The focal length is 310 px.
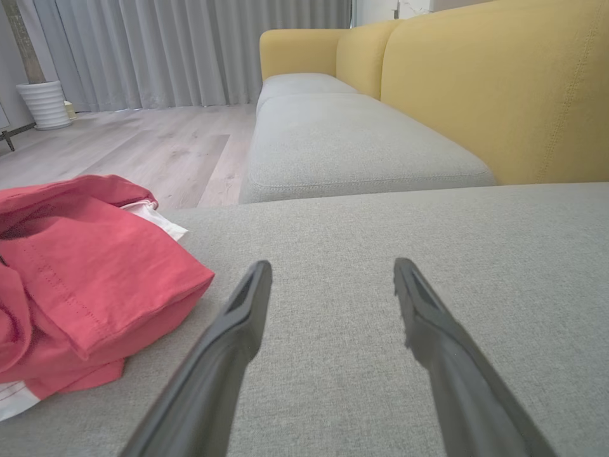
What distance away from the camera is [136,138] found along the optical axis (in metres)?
2.40

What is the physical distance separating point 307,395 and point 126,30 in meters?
4.07

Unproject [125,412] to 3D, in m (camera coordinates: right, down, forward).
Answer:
(-0.112, 0.116, 0.194)

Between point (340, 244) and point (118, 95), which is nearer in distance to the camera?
point (340, 244)

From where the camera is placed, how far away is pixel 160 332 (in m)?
0.23

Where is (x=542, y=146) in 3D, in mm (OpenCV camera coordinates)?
(484, -169, 590)

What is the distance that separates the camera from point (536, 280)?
259 mm

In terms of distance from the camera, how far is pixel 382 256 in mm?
306

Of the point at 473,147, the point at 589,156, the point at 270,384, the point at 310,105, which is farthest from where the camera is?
the point at 310,105

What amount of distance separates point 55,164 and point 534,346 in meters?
2.43

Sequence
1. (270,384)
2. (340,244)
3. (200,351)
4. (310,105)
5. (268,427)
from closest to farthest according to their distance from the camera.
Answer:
(200,351)
(268,427)
(270,384)
(340,244)
(310,105)

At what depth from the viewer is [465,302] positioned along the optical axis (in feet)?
0.80

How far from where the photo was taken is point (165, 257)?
24.8 cm

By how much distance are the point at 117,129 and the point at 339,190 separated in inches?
107.45

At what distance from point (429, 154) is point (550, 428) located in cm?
60.0

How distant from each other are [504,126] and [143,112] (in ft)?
11.70

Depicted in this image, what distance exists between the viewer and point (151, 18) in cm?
319.5

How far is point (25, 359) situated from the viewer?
0.18m

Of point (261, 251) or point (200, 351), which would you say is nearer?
point (200, 351)

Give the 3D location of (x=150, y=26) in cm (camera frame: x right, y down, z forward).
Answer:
(-153.2, -200.7, 322.4)

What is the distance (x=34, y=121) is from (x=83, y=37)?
104.4 cm

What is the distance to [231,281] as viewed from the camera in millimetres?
292
